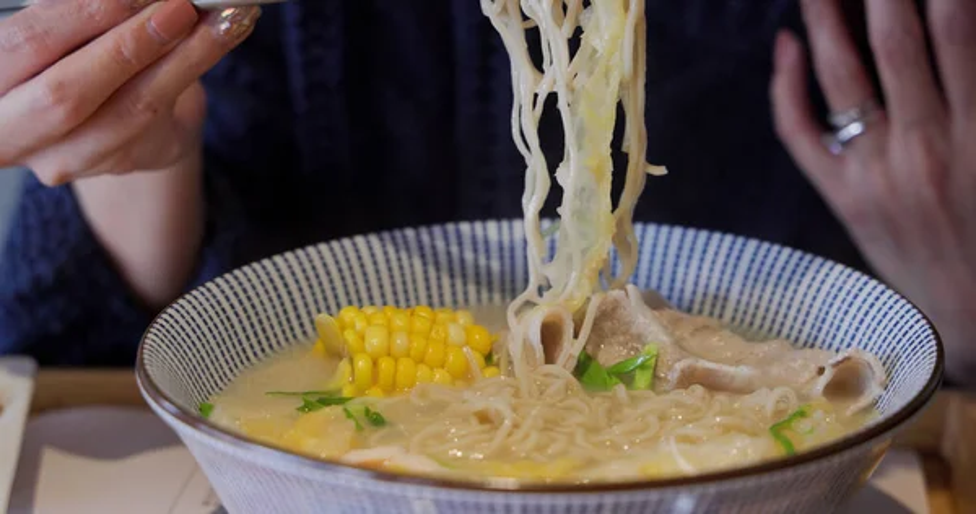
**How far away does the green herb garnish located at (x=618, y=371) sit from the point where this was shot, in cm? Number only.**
38.8

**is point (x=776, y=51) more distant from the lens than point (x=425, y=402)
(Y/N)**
Y.

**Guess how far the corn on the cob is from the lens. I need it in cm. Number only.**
38.7

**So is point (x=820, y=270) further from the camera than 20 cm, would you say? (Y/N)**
Y.

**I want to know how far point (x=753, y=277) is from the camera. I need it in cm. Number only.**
42.9

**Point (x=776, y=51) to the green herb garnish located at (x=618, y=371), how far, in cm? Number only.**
17.4

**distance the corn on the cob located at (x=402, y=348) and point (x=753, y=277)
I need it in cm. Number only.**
11.3

